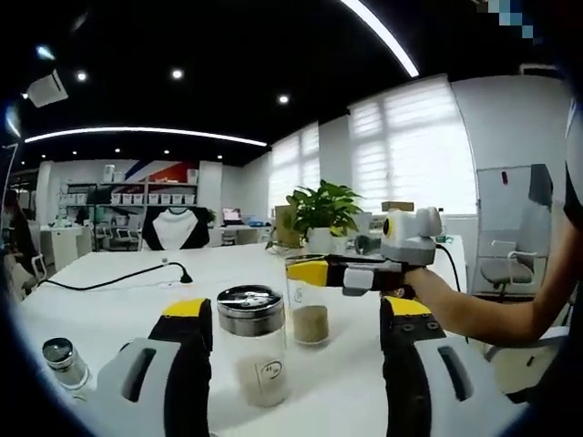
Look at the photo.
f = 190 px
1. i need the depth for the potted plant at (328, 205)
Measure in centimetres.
~85.5 centimetres.
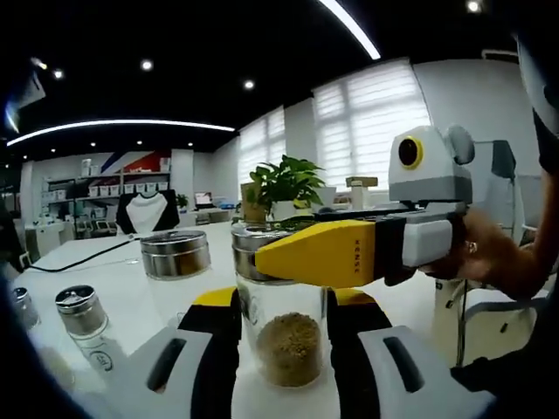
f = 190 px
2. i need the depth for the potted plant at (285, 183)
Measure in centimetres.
~87.5 centimetres.
